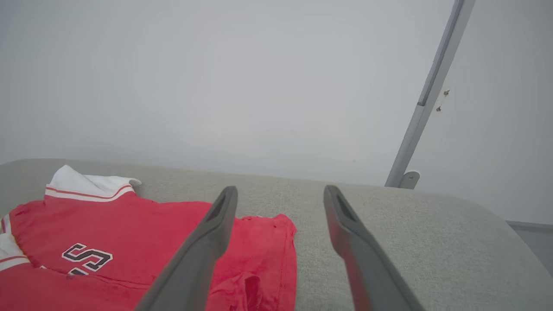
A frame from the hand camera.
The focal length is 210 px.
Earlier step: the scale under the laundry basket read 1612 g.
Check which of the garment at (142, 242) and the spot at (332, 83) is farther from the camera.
the spot at (332, 83)
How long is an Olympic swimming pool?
50 metres
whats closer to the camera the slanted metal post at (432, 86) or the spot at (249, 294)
the spot at (249, 294)
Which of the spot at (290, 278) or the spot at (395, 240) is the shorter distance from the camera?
the spot at (290, 278)
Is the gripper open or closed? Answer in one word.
Open
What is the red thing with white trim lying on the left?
It is a piece of clothing.
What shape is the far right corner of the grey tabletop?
Rounded
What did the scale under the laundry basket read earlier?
The scale read 1612 g.
